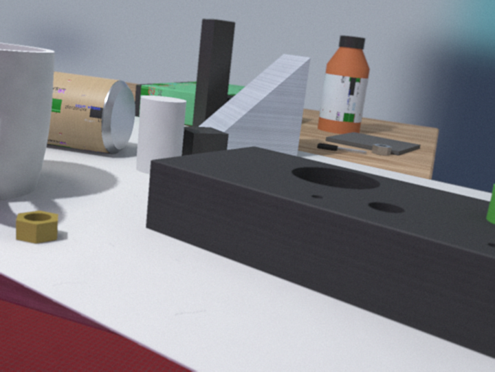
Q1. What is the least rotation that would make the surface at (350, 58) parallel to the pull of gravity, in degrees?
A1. 30

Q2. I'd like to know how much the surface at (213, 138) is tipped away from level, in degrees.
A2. 90

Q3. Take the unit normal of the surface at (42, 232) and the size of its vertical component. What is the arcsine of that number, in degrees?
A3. 0

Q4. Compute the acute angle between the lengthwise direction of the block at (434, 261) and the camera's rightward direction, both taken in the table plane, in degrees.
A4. 35

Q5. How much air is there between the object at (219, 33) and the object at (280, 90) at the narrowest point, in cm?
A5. 2.7

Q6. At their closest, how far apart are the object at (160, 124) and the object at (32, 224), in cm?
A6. 12.6

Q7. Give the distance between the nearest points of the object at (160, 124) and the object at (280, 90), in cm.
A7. 6.8

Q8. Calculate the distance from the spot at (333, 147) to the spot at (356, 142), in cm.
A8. 5.0

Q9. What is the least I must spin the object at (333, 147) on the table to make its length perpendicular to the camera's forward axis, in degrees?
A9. 12

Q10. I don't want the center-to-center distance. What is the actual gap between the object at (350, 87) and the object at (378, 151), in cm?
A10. 10.9

